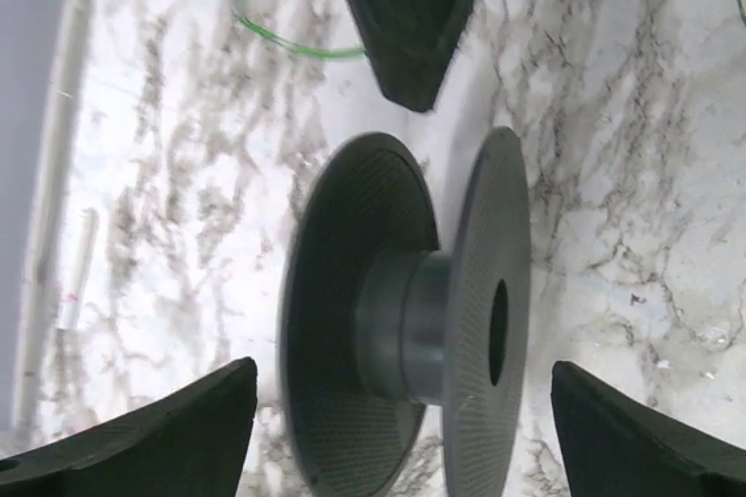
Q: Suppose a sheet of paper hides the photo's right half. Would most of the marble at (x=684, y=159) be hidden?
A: yes
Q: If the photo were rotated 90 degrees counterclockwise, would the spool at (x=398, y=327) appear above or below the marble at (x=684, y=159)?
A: below
